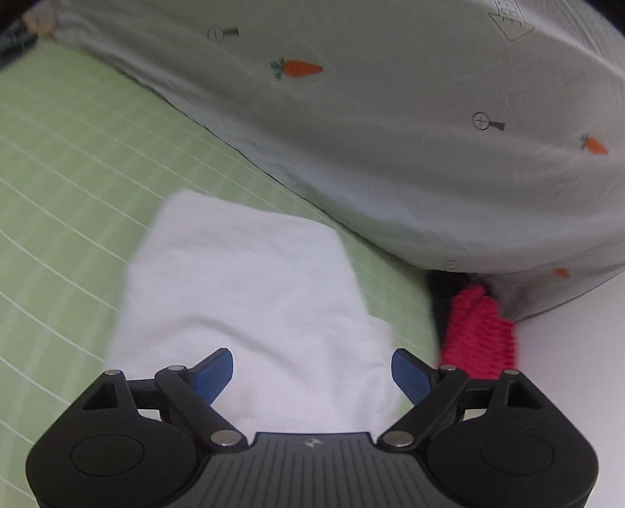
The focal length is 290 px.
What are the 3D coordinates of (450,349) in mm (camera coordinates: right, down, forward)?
(243, 117, 463)

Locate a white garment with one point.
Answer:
(245,296)

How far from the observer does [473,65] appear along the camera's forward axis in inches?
9.85

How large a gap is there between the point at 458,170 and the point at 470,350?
31.9cm

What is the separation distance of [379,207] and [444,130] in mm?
162

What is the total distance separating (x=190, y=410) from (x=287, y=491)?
0.038 meters

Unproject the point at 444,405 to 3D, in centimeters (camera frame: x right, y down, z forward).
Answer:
(3.8, 3.5, 7.2)

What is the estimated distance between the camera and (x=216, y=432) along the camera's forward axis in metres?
0.061

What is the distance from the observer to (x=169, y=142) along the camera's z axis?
1.080 ft

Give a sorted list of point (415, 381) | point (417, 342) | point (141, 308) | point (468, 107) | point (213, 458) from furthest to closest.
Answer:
1. point (417, 342)
2. point (468, 107)
3. point (141, 308)
4. point (415, 381)
5. point (213, 458)

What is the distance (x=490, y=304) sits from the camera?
0.501 meters

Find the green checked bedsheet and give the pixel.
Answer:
(70, 163)

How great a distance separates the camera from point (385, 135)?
1.216 ft

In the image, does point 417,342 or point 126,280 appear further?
point 417,342

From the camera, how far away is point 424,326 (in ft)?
1.674

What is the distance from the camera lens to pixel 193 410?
2.74 inches

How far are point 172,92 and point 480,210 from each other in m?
0.541

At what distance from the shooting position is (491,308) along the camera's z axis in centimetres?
49.9

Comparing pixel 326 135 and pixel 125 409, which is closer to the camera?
pixel 125 409
